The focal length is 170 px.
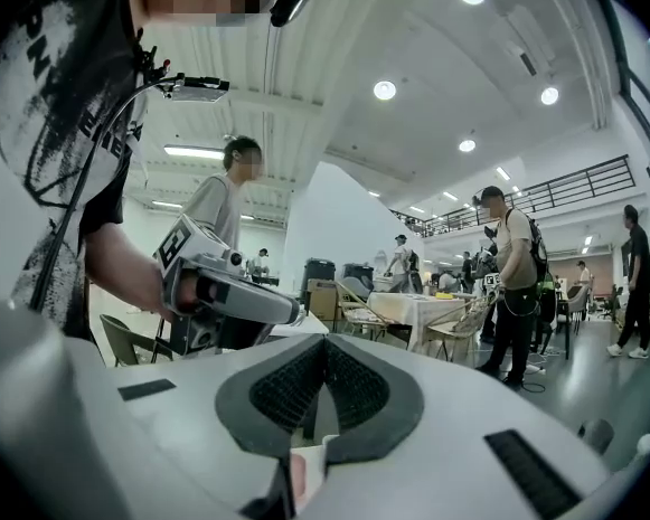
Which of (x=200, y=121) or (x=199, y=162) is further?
(x=199, y=162)

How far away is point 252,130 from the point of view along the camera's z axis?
180.2 centimetres

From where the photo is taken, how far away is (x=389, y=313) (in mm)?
1248

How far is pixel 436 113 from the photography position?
9.257ft

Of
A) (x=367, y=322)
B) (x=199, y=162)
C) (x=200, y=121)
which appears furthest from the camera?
(x=199, y=162)

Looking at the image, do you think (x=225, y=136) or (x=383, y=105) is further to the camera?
(x=383, y=105)

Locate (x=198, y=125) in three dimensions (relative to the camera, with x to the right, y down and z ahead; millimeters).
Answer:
(-1731, -1811, 1605)

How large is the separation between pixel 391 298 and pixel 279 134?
2.355 meters

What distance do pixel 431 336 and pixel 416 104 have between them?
466.7 cm

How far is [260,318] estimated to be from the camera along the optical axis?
0.128m

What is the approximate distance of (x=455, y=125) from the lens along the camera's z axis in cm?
298.1

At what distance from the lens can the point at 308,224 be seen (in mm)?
3049

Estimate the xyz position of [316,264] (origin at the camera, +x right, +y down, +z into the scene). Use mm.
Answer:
(-156, 79, 2956)

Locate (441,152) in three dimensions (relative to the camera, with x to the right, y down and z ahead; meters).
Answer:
(3.576, -3.266, 4.045)

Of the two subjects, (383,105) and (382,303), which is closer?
(382,303)

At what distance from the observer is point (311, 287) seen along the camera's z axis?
9.016ft

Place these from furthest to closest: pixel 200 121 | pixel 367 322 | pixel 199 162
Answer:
pixel 199 162 → pixel 200 121 → pixel 367 322

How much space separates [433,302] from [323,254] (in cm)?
227.9

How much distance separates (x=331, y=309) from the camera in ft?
8.746

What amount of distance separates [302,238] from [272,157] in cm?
146.2

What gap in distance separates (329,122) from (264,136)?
105.5 cm

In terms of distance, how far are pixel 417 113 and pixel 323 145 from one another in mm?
3355

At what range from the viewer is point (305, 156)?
6.805ft
